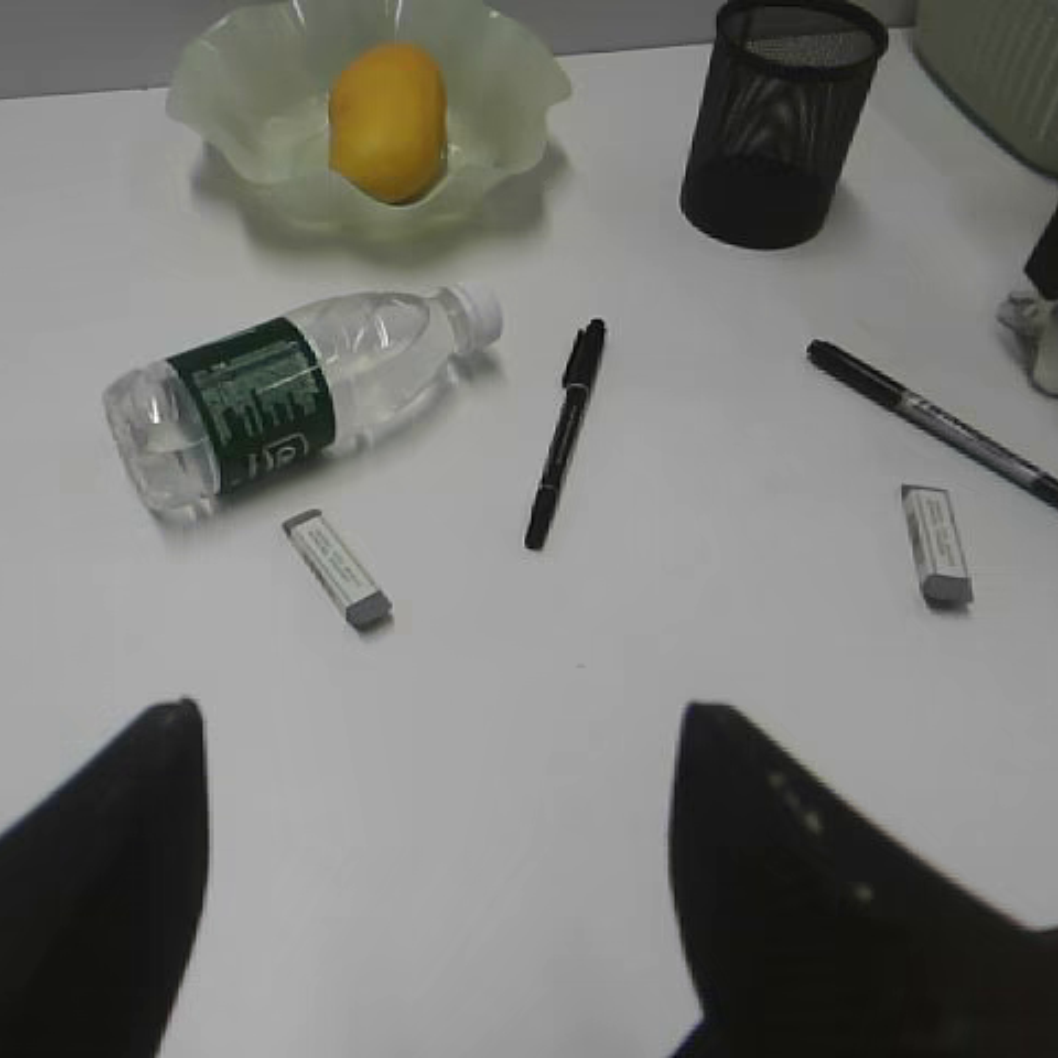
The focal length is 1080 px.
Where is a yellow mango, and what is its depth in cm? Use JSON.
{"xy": [391, 93], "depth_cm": 56.0}
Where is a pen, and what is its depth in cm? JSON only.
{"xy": [884, 391], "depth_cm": 49.3}
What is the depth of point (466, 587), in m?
0.427
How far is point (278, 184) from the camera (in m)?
0.513
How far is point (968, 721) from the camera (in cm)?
39.1
